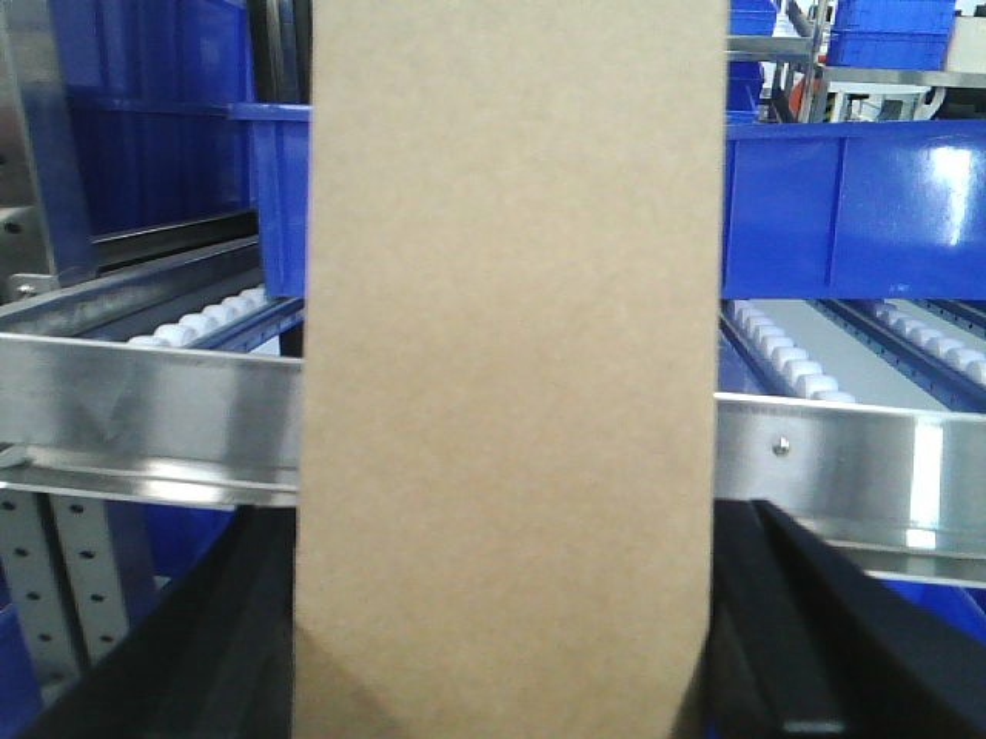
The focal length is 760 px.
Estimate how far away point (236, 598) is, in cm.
8.3
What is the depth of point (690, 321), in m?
0.086
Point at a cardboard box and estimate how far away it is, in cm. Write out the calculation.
Position in the image: (516, 310)
Edge pixels: (303, 363), (715, 375)
Span in pixels = √((715 − 303)² + (375 − 363)²) = 412 px
Real span ≈ 4.7 cm
Distance from the camera = focal length × real span ÷ span in pixels = 760 × 4.7 ÷ 412 = 8.7 cm
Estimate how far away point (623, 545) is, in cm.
8.7
